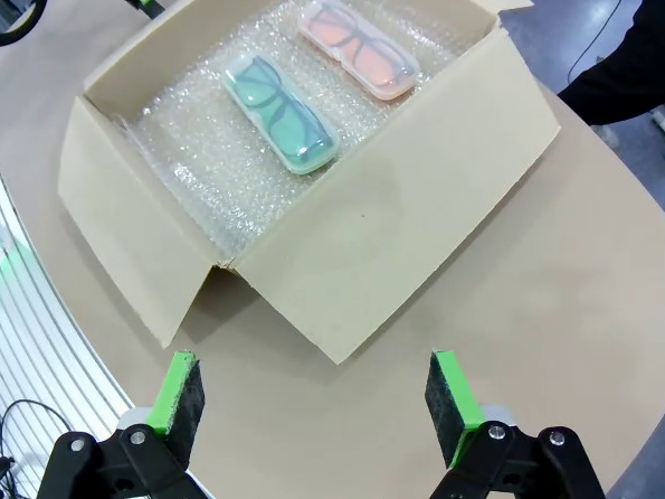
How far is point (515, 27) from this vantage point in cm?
143.7

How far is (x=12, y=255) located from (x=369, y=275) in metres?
0.653

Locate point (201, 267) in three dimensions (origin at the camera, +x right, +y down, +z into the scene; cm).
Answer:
(-9.8, 1.3, 29.3)

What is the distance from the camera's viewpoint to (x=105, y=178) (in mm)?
331

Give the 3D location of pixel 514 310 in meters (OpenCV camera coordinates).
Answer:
(0.181, 0.060, 0.372)

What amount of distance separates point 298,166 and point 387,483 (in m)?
0.321

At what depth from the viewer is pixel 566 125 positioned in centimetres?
41.1

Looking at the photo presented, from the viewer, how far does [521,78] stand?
34.7cm

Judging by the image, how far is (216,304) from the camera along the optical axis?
39.0 centimetres

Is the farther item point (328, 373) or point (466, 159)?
point (328, 373)

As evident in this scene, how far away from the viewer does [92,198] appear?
0.351 m

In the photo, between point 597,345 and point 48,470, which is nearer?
point 48,470

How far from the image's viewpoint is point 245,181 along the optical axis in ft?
1.335

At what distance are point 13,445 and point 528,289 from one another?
0.843 meters

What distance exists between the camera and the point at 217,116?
0.427m

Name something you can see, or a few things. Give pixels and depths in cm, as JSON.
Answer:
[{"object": "pink case", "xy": [357, 48], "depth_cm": 41.0}, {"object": "box", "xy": [376, 242], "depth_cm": 32.7}, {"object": "green case", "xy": [282, 112], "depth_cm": 39.4}, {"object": "counter", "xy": [542, 320], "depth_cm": 36.8}, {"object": "bubble wrap", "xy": [197, 165], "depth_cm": 41.4}]

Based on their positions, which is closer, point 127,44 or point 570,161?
point 127,44

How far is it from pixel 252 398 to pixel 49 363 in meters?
0.419
